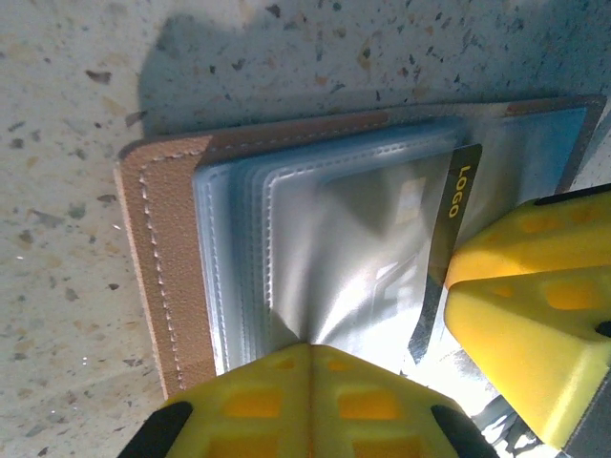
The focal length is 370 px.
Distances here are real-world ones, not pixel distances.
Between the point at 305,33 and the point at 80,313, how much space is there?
6.8 centimetres

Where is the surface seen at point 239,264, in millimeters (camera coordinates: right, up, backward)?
(-13, -7, -73)

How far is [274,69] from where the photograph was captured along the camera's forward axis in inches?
2.73

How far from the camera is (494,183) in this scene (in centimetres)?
11.6

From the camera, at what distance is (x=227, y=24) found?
2.42 inches

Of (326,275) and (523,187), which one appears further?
(523,187)

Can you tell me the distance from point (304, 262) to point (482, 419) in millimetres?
276

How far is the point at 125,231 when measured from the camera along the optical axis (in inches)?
2.67

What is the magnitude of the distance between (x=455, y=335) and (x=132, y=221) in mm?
89

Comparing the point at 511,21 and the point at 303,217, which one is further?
the point at 511,21

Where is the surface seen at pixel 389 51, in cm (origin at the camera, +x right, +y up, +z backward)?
(1.8, 3.9, -8.1)

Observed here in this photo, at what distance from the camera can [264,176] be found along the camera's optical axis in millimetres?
65

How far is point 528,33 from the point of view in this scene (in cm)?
10.5

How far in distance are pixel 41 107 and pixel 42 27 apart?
0.035ft

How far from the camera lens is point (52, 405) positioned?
0.08 m

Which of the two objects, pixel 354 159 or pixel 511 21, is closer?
pixel 354 159

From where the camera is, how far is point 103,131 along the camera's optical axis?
0.06 meters

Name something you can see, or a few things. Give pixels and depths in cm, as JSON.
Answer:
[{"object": "card holder", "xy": [158, 249], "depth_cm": 6.8}]
